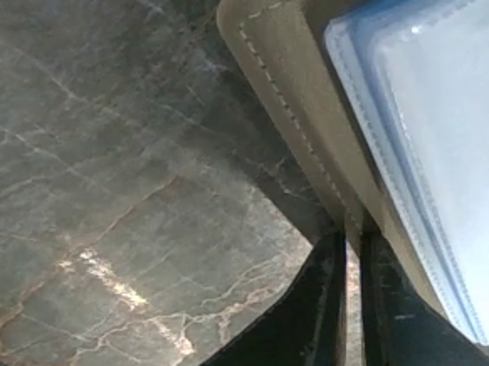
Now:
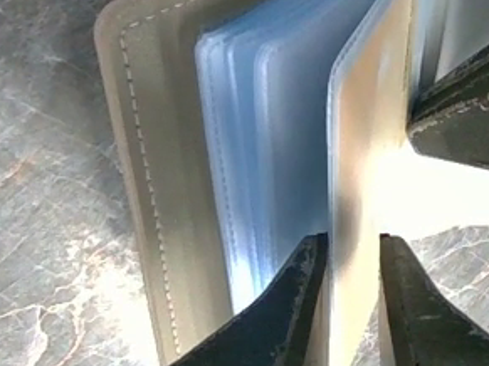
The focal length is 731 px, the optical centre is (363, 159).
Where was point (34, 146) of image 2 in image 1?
[190, 160]
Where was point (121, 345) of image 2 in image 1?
hidden
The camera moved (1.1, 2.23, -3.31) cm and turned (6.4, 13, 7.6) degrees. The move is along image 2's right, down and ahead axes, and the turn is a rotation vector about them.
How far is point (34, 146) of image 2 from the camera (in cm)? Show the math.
Match in image 1: (190, 160)
Lens distortion: small
Corrected for the turn = (190, 160) rotated by (-6.4, -13, -7.6) degrees = (7, 283)
Parallax in y = 283 − 146 = 137 px
Pixels from centre = 283 − 159 = 124 px
Depth = (focal length × move down − pixels from centre × move ahead) ÷ parallax = (731 × 2.23 − 124 × (-3.31)) ÷ 137 = (1630.13 − (-410.44)) ÷ 137 = 2040.57 ÷ 137 = 14.9 cm
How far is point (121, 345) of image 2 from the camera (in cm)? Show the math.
Match in image 1: hidden, so can't triangulate
Depth ≈ 19.4 cm
